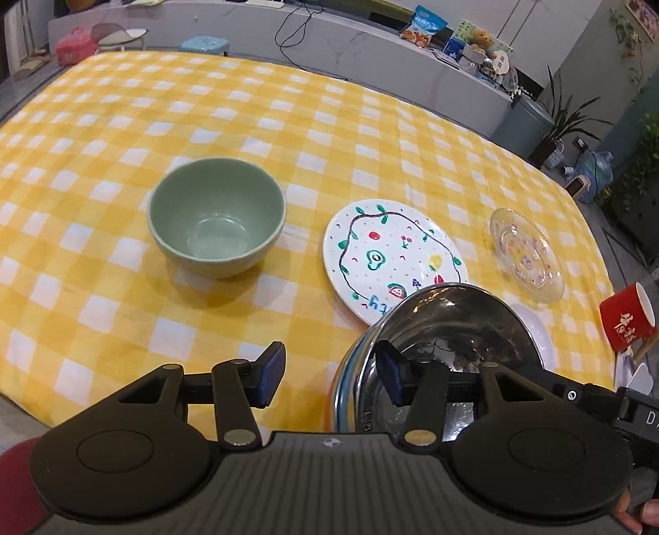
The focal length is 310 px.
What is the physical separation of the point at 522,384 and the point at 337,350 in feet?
0.508

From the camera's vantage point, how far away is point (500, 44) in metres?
1.221

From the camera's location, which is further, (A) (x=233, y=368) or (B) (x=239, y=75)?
(B) (x=239, y=75)

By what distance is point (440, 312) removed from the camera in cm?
16.4

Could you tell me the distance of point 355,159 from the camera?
34.5 cm

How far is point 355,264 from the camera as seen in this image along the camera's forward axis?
258 millimetres

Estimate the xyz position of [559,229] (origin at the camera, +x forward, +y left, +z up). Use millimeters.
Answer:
(426, -403, 81)

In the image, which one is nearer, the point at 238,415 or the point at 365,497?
the point at 365,497

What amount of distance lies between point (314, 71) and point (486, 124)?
3.414 ft

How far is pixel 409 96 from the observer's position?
4.802 feet

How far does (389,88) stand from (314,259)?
1590 millimetres

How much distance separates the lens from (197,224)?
0.226 m

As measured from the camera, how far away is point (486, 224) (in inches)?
14.24

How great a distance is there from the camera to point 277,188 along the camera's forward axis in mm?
212

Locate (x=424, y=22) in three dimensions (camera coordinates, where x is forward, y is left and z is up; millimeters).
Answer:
(1221, -526, 1408)

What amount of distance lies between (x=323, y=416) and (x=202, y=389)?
0.414 feet

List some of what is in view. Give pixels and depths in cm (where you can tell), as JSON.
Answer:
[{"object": "red mug", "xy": [626, 319]}, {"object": "painted plate", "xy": [391, 254], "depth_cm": 27.5}, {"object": "steel bowl", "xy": [445, 325], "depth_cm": 16.7}, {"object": "glass plate", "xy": [525, 252]}, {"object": "green bowl", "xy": [216, 222], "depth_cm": 23.3}]

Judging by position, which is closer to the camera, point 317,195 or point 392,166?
point 317,195
